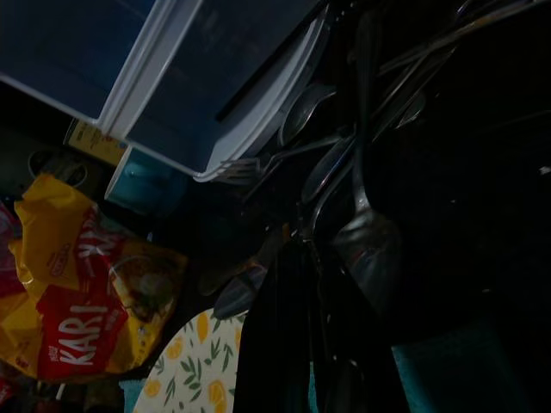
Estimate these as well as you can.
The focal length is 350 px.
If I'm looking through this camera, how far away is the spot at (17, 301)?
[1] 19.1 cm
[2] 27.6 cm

2

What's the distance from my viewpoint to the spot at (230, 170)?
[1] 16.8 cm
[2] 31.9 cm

2

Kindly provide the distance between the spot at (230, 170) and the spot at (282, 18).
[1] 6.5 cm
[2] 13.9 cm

2

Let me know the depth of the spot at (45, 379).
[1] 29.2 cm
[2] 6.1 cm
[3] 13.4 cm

1

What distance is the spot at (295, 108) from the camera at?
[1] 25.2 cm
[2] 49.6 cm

1

